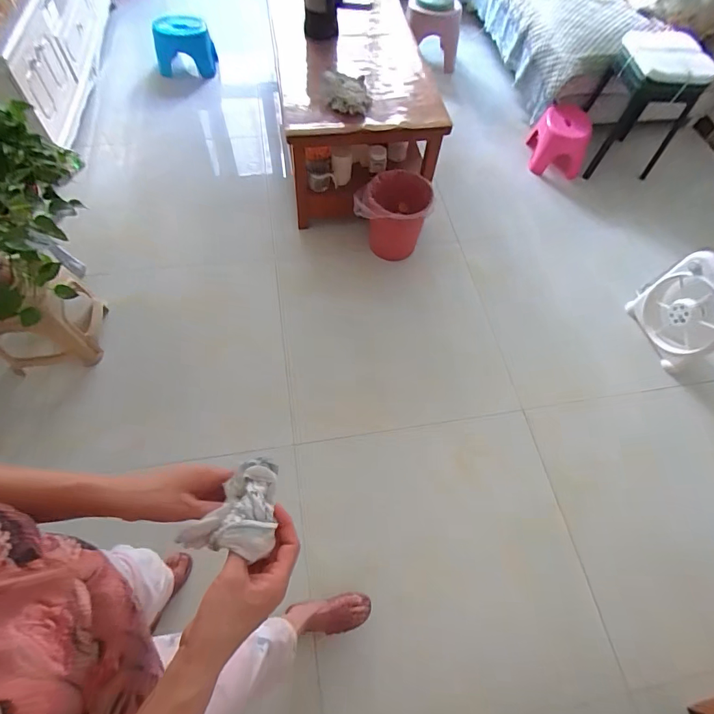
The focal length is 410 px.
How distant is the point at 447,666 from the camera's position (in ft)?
3.777

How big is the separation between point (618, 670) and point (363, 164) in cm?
183.2

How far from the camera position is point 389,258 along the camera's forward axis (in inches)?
68.51

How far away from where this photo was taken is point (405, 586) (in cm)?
128.3

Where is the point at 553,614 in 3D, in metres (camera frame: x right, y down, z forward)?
(0.580, 0.763, 1.212)

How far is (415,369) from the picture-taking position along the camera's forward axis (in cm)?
207.0

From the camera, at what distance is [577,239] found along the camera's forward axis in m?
1.980

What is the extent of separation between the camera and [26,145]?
46.67 inches

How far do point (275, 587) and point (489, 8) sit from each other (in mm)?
2743

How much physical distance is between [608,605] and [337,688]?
3.692 ft

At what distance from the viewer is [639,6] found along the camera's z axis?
1.681 m

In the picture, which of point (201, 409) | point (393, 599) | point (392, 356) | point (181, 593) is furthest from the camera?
point (392, 356)

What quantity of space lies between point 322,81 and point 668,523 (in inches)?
79.63

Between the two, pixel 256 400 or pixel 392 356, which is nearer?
pixel 256 400

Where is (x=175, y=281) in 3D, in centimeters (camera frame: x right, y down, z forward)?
(-70.1, -29.1, 158.8)

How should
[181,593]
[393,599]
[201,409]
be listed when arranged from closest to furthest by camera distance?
[181,593]
[393,599]
[201,409]

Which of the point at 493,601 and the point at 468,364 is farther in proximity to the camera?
the point at 468,364

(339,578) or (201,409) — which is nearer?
(339,578)

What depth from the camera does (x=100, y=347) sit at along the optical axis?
1420mm

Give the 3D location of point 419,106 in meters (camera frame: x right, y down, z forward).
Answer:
(0.216, -0.861, 1.411)

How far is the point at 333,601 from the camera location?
107.0 cm

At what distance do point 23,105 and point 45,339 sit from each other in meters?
0.718

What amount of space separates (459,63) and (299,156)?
1.269 meters
